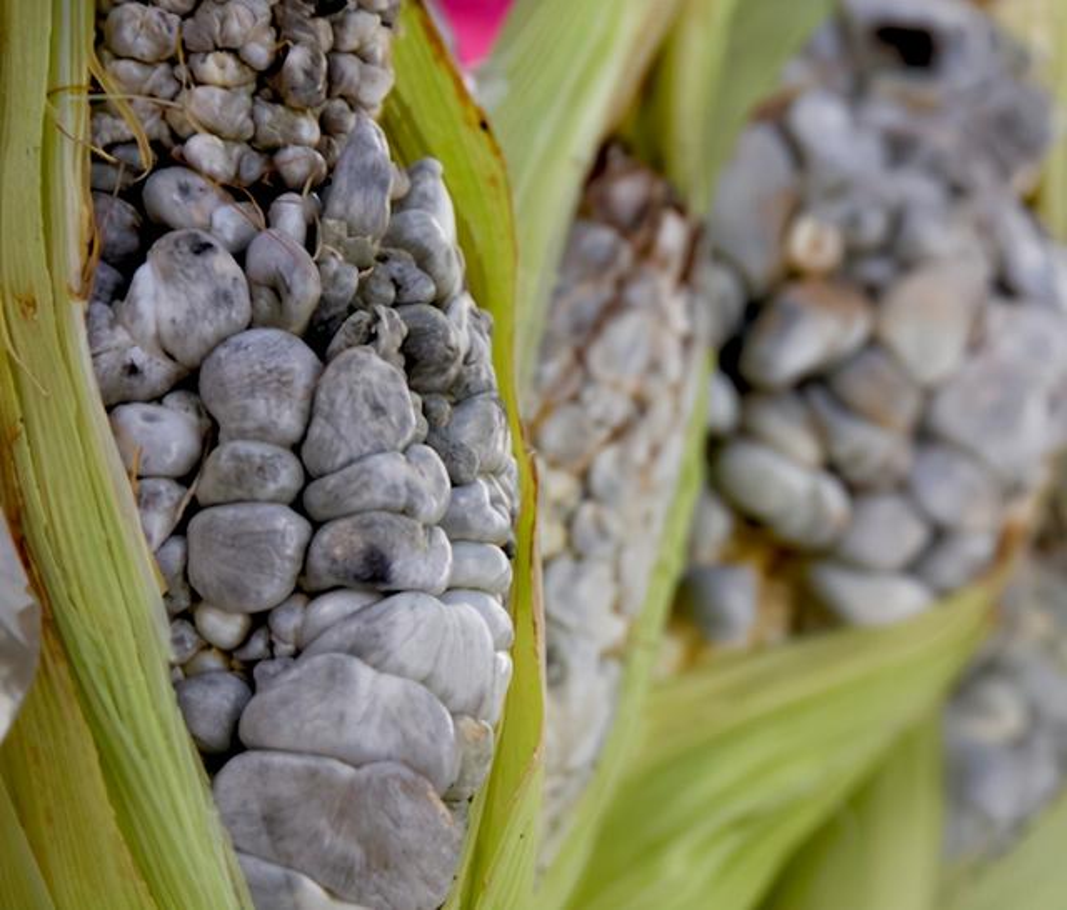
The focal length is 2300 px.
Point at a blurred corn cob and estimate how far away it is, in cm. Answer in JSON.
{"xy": [611, 452], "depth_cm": 41.1}
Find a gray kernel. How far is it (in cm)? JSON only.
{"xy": [352, 717], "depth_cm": 31.0}
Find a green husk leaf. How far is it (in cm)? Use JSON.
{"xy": [766, 755], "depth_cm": 46.7}
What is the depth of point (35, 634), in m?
0.309
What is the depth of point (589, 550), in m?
0.401
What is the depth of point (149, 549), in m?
0.311
